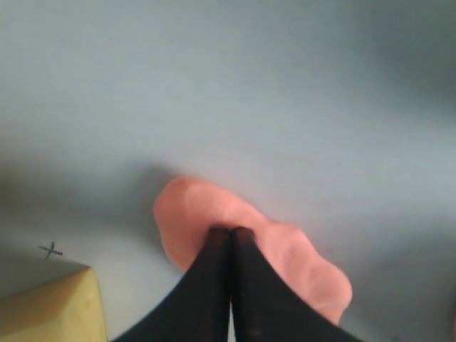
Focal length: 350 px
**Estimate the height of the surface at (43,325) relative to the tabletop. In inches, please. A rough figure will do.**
1 inch

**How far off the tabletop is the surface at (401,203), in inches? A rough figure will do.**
0 inches

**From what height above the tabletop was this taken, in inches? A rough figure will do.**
5 inches

